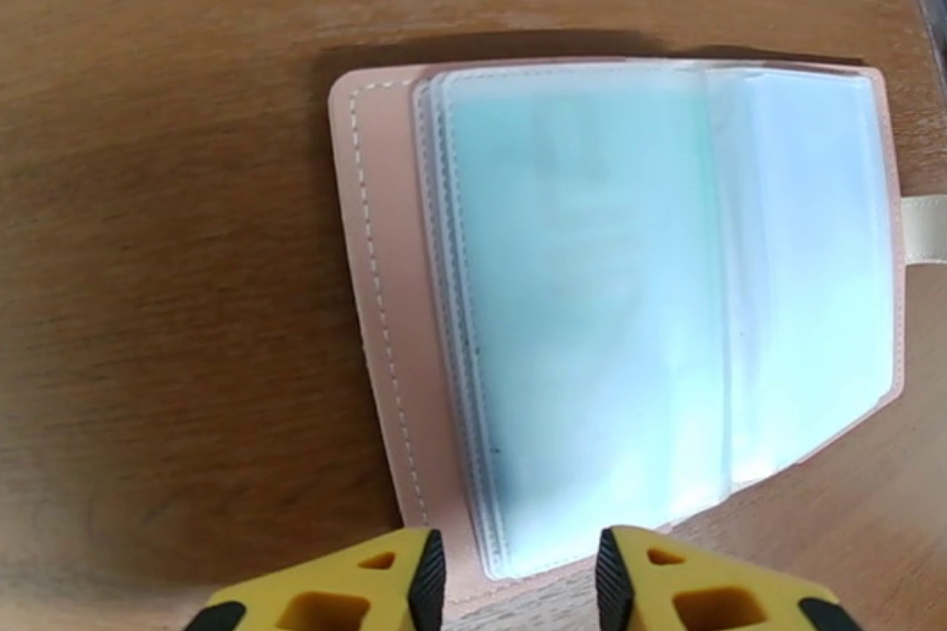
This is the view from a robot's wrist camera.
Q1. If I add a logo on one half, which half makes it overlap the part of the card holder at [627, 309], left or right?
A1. right

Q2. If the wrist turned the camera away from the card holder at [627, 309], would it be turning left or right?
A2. left

